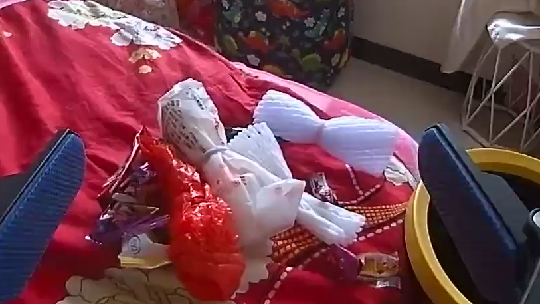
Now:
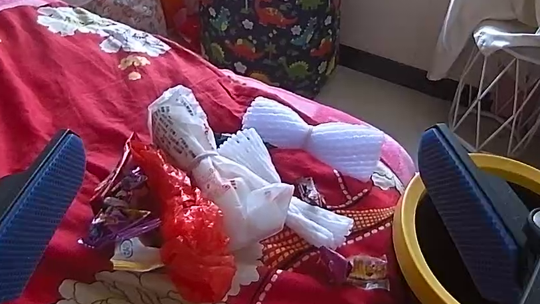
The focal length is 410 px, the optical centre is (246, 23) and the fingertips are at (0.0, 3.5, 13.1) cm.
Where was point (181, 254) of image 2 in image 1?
[189, 251]
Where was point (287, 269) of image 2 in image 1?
[297, 266]
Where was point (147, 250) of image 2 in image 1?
[155, 247]
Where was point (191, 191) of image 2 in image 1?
[200, 187]
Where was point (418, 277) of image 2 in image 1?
[428, 275]
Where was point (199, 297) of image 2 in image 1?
[207, 295]
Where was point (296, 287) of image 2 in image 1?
[305, 285]
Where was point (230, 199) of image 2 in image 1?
[239, 195]
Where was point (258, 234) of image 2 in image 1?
[268, 230]
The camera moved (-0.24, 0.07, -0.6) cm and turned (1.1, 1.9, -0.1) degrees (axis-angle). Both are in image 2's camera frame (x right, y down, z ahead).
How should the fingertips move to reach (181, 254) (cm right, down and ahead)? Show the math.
Match in image 1: (189, 251)
Lens distortion: too large to triangulate
Depth ≈ 22.1 cm
Right of the camera ≈ -4.0 cm
Down from the camera ≈ 14.2 cm
Offset = (right, down, depth) − fingertips = (-4.0, 14.2, 22.1) − (0.0, 3.5, 13.1) = (-4.0, 10.7, 9.0) cm
Would closing now pinch that exact spot? no
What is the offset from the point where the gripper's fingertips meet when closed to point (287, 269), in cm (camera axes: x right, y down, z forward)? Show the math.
Match in image 1: (297, 266)
Lens distortion: too large to triangulate
Depth ≈ 29.5 cm
Right of the camera ≈ 3.4 cm
Down from the camera ≈ 20.4 cm
Offset = (right, down, depth) − fingertips = (3.4, 20.4, 29.5) − (0.0, 3.5, 13.1) = (3.4, 16.9, 16.4) cm
Would closing now pinch that exact spot? no
